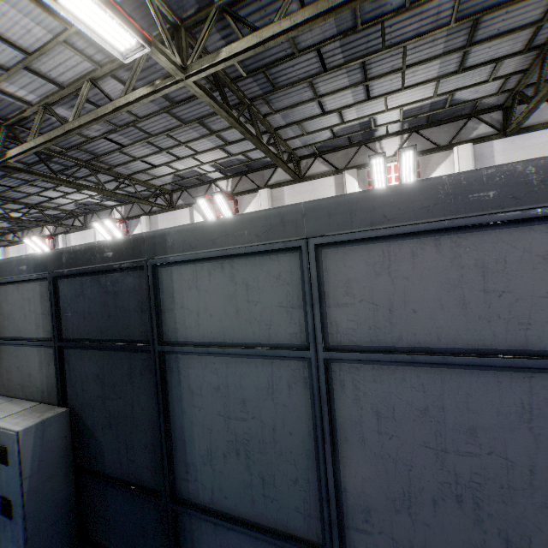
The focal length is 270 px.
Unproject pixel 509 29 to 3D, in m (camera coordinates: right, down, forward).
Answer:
(5.52, -5.74, 6.43)

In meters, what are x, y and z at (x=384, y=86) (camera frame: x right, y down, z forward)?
(3.27, -5.54, 8.08)

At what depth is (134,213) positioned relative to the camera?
55.2 feet

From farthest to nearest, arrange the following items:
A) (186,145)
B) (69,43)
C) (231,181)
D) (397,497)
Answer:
(231,181) > (186,145) > (69,43) > (397,497)

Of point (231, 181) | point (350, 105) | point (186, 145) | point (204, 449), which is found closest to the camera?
point (204, 449)

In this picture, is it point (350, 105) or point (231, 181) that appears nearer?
point (350, 105)

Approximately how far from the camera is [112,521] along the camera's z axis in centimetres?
377

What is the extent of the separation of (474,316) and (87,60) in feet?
28.8

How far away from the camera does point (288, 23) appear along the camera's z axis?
15.2 feet

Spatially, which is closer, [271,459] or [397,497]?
[397,497]

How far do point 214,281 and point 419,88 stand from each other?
932 cm

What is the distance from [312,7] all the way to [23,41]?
6014 mm

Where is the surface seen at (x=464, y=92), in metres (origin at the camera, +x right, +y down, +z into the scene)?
(6.07, -5.77, 8.73)

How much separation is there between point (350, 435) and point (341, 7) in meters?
5.95

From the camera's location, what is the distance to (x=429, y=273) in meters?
2.17

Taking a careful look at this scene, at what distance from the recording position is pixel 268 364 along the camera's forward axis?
275cm

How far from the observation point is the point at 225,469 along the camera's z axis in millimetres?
2996

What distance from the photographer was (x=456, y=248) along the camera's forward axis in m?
2.09

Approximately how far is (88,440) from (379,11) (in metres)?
9.40

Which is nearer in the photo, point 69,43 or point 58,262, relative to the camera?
point 58,262

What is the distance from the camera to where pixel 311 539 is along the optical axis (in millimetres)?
2625

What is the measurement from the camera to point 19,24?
535 cm

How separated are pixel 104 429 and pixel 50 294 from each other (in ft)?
6.96
